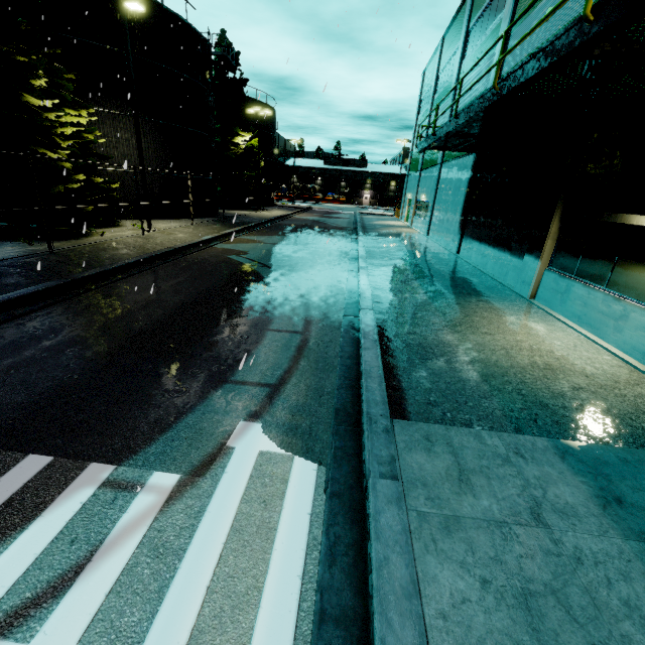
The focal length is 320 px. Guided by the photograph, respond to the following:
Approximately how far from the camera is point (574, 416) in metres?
4.86

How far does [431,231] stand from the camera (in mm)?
24141

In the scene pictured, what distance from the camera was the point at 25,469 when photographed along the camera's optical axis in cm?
330

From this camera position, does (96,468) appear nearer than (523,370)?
Yes

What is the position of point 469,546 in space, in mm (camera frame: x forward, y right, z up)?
(2629, 1195, -1828)

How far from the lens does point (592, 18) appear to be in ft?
13.7

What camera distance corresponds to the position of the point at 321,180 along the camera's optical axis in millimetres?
79125

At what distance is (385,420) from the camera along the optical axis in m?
3.98

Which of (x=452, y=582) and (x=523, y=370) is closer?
(x=452, y=582)

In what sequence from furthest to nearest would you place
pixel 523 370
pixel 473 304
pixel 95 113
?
pixel 95 113
pixel 473 304
pixel 523 370

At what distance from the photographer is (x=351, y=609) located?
2338 millimetres

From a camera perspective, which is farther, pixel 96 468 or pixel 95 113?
pixel 95 113

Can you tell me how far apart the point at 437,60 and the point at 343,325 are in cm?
3138

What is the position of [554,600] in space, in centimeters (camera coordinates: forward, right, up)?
(231, 167, -199)

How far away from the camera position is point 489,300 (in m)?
9.84

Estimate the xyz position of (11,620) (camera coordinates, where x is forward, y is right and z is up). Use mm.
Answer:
(2195, -2116, -2027)

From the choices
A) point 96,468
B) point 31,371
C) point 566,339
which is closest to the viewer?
point 96,468

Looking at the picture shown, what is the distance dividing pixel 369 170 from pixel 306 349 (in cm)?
8090

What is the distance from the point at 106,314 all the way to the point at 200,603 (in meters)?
6.43

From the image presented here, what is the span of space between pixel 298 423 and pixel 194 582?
200 cm

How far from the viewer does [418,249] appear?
18.6 m

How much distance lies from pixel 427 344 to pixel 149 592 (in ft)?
20.8

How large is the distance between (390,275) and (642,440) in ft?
32.2
